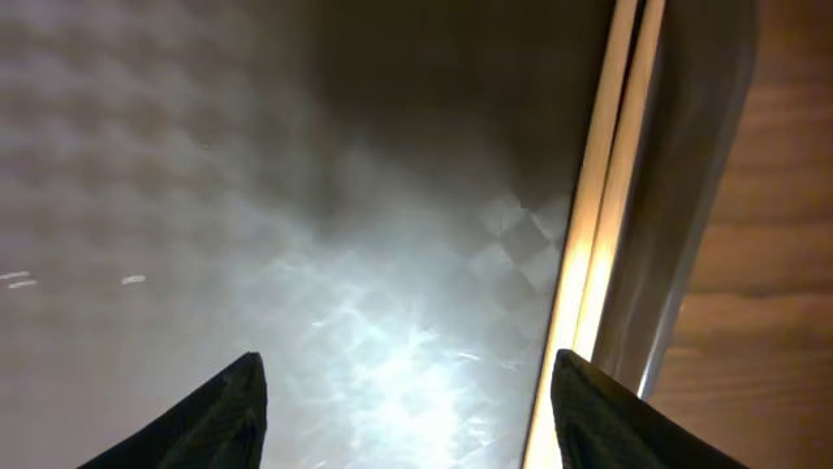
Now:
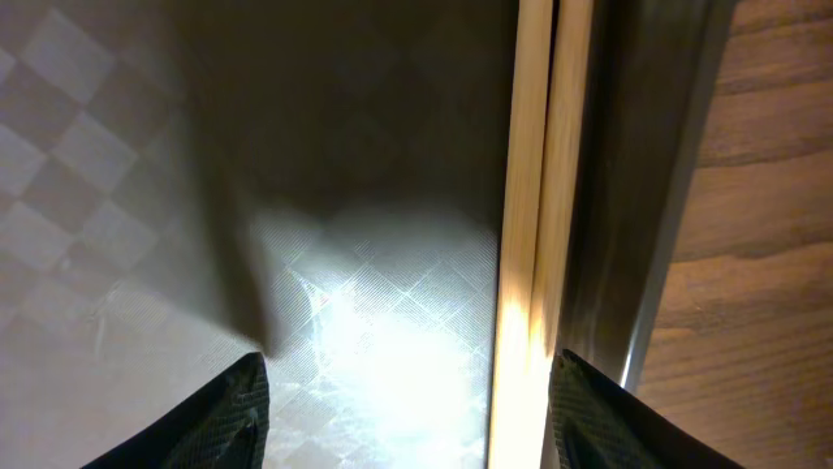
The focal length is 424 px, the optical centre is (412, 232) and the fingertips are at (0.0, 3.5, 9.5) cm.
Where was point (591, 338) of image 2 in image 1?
[621, 347]
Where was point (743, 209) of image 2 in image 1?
[747, 259]
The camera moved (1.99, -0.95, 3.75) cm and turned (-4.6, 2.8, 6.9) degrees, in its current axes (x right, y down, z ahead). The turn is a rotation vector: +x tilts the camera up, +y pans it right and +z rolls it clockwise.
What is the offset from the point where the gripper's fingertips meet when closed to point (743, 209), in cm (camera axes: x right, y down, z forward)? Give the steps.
Same point in image 1: (747, 259)
Lens distortion: small
Corrected for the turn = (747, 259) rotated by (4.6, -2.8, -6.9) degrees = (714, 187)
Parallax in x = 714 - 743 = -29 px
Pixels from centre = 714 - 412 = 302 px
Depth = (focal length * move right - pixels from centre * move ahead) / parallax = (424 * 1.99 - 302 * 3.75) / (-29) = (843.76 - 1132.5) / (-29) = -288.74 / (-29) = 10.0 cm
Right of the camera = (x - centre x) * depth / focal length = (743 - 412) * 10.0 / 424 = 7.8 cm
Down from the camera = (y - centre y) * depth / focal length = (209 - 232) * 10.0 / 424 = -0.5 cm
Offset = (right, down, depth) - fingertips = (7.8, -0.5, 10.0) - (0.0, 3.5, 9.5) = (7.8, -4.0, 0.5) cm
Would the fingertips close on that exact spot? no
